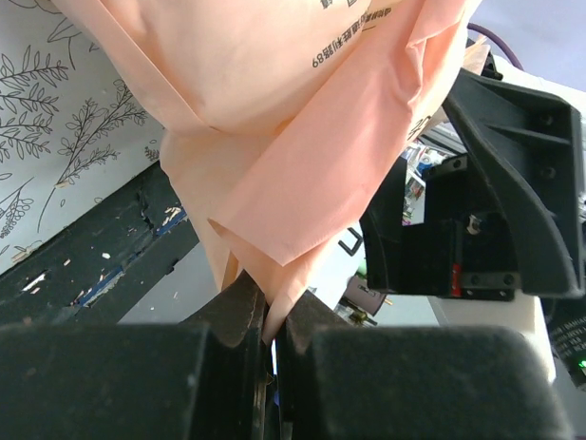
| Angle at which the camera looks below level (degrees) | 12 |
